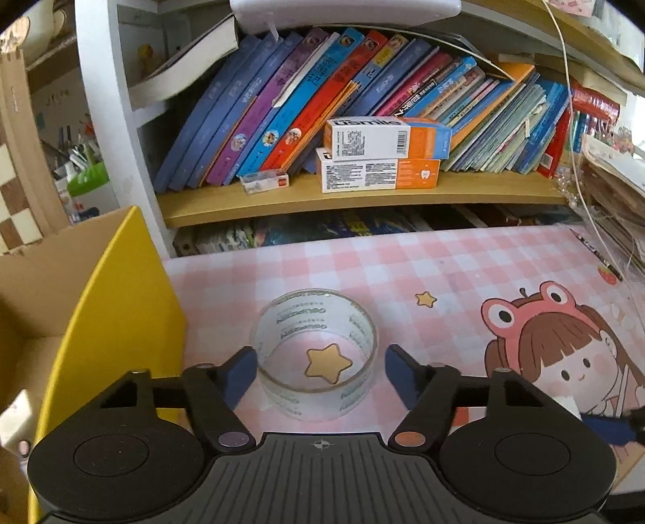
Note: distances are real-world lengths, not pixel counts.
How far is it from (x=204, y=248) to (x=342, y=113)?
0.245 metres

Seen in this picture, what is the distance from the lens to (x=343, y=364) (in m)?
0.215

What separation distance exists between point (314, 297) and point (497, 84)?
390 mm

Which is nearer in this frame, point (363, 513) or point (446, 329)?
point (363, 513)

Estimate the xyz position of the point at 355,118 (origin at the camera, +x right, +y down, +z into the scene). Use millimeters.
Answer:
(37, -183, 308)

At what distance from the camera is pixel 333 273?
290 millimetres

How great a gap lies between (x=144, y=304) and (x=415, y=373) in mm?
159

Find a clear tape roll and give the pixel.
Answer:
[318,355]

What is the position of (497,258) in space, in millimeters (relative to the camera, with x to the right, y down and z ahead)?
(200, -23, 304)

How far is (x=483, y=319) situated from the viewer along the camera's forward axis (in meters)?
0.241

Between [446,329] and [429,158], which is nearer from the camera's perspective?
[446,329]

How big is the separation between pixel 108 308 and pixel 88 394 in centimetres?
4.7

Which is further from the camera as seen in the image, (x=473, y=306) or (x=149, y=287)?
(x=473, y=306)

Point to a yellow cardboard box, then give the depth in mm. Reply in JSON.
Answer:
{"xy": [100, 315], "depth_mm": 114}

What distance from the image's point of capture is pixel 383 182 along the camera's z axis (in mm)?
332

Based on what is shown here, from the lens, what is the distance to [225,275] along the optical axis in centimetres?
29.1

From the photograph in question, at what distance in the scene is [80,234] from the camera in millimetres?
163

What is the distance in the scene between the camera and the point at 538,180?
1.304 ft

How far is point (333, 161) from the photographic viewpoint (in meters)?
0.306
